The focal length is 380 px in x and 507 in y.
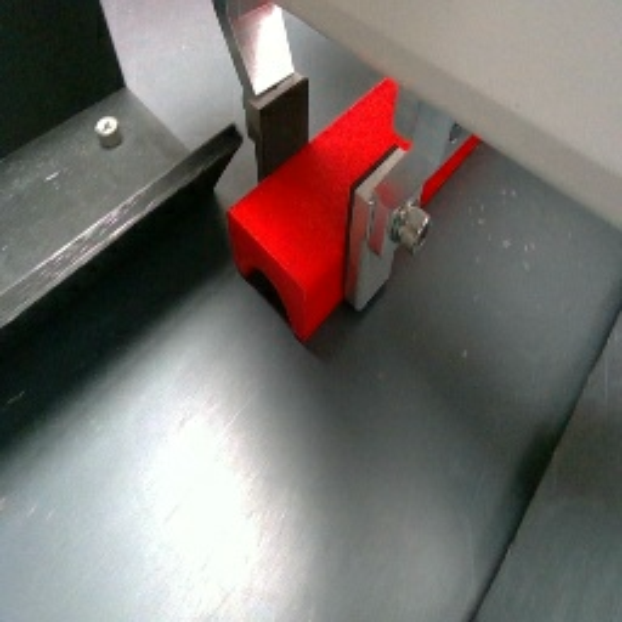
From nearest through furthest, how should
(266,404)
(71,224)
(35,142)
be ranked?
(266,404)
(71,224)
(35,142)

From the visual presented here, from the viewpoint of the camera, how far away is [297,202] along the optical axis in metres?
0.140

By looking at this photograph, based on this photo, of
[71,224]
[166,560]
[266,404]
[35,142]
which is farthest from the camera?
[35,142]

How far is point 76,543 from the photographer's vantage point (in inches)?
4.22

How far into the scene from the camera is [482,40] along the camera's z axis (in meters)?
0.063

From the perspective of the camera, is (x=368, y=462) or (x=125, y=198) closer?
(x=368, y=462)

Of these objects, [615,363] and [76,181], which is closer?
[615,363]

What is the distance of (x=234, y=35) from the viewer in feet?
0.411

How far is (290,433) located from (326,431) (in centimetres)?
1.2

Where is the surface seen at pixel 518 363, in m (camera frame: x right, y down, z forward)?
(0.076, 0.014, 0.132)

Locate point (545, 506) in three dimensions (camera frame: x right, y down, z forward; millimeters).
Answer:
(64, 39, 99)

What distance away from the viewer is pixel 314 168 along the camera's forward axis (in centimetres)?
14.8

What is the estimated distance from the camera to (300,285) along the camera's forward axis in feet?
0.410

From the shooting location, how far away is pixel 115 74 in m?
0.187

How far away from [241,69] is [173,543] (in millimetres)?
117

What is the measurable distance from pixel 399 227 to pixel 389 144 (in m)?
0.051

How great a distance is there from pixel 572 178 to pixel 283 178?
0.102 m

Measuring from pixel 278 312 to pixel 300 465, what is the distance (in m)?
0.044

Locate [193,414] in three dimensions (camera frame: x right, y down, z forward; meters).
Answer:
(-0.036, 0.025, 0.124)

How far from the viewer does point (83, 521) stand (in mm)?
110

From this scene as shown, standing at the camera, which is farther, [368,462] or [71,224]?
[71,224]

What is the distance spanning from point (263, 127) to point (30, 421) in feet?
0.359

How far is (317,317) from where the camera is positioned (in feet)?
0.445
